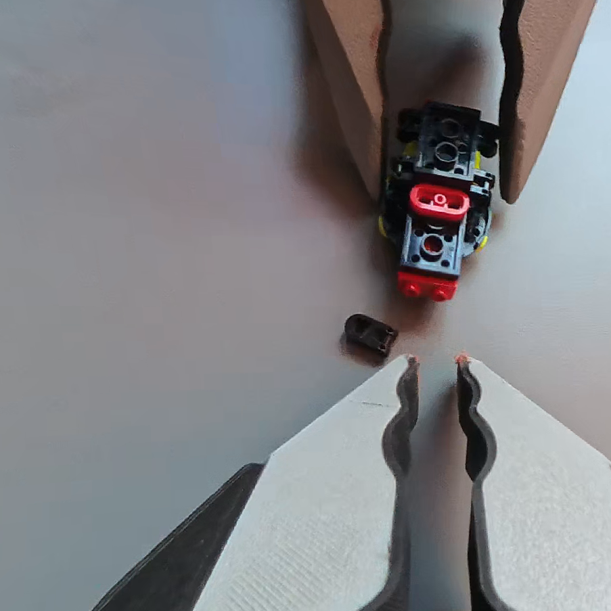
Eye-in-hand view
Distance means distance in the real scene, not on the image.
(1) Now find how far the spot at pixel 41,7 is from the spot at pixel 582,559.
Solution: 22.0 cm
(2) Estimate the distance from the camera to the spot at pixel 563,244.
Solution: 16.4 cm
(3) Guess how far the spot at pixel 151,9 is from the lens.
Solution: 20.9 cm
(4) Depth of the spot at pixel 582,559 from the viewer?
Solution: 6.4 cm
